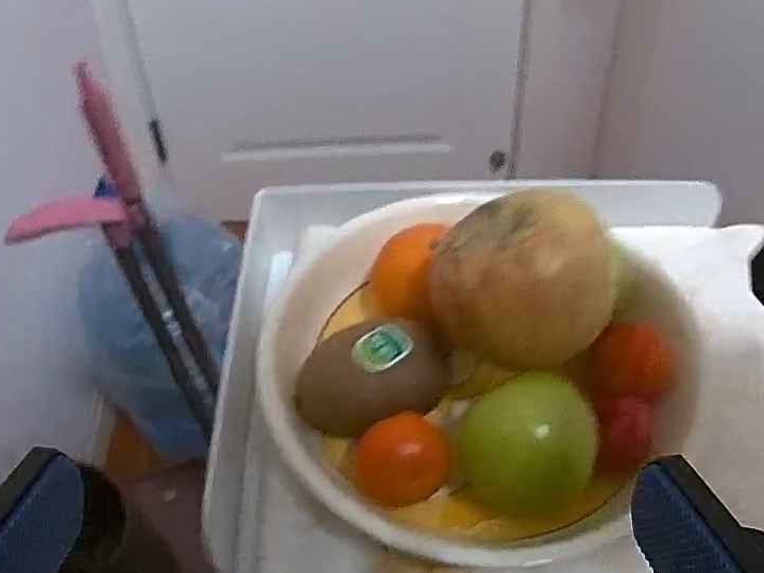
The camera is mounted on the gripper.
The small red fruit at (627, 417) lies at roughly 242 millimetres from the camera.
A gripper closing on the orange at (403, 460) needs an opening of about 38 millimetres.
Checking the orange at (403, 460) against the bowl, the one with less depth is the orange.
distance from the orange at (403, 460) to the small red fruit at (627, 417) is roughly 92 millimetres
